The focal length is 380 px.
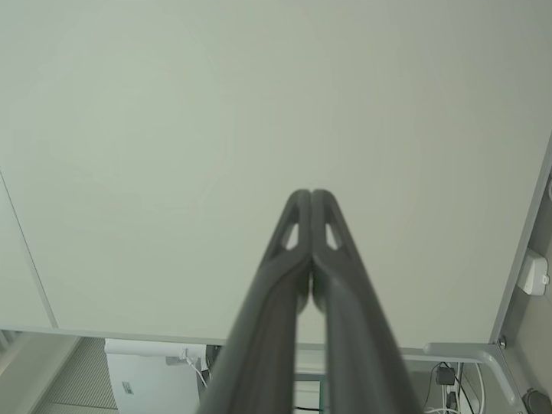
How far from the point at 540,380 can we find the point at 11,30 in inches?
52.40

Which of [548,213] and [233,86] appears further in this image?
[548,213]

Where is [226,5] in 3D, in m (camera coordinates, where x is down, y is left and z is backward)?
(-0.344, 0.085, -0.622)

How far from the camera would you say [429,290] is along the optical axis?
0.871 meters

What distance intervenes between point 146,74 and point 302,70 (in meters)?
0.289

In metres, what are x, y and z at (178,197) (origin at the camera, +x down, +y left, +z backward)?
(-0.023, 0.208, -0.826)

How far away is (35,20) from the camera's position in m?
0.678

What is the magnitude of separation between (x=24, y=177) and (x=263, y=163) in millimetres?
526

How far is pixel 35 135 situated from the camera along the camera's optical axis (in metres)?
0.795

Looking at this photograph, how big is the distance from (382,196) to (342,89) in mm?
239

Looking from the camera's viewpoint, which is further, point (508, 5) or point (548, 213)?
point (548, 213)

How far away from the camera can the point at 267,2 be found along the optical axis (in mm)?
610

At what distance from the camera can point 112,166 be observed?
31.82 inches

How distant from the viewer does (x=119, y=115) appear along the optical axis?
75.0 cm

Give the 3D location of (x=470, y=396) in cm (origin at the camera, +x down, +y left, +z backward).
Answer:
(64.2, -65.6, -122.5)

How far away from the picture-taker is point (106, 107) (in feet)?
2.440

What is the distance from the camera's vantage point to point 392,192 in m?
0.755

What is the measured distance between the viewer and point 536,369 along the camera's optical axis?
0.839 metres

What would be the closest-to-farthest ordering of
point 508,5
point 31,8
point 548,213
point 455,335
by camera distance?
point 508,5, point 31,8, point 548,213, point 455,335

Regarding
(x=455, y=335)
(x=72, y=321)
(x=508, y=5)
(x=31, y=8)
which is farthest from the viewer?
(x=72, y=321)

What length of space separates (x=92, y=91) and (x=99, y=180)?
19.2 cm

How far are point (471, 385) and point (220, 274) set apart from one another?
97.0cm
